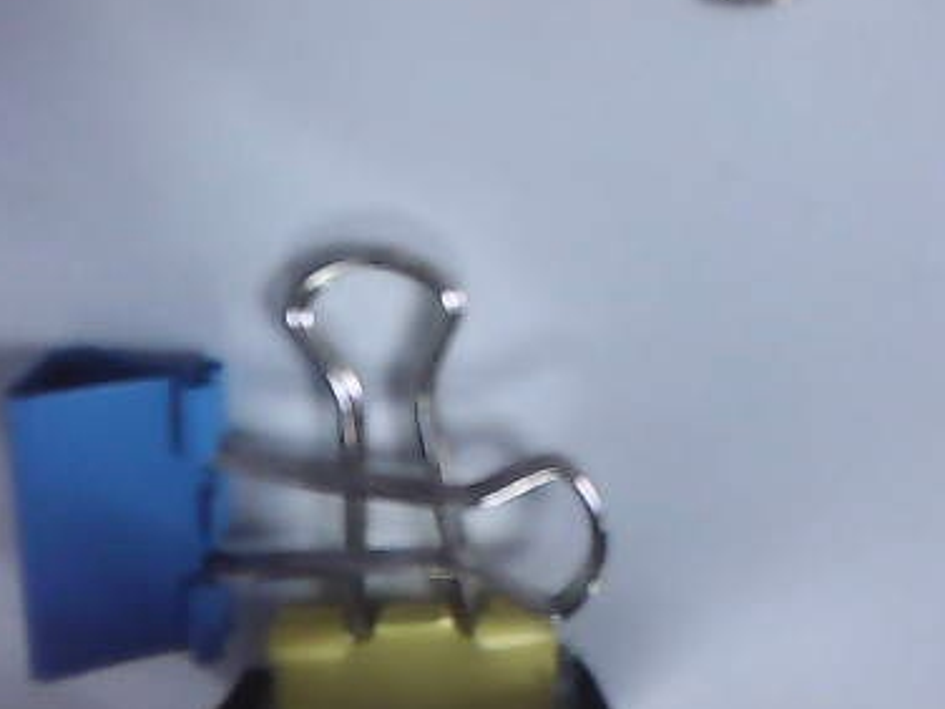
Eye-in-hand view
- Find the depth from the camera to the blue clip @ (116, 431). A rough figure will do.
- That's 0.09 meters.
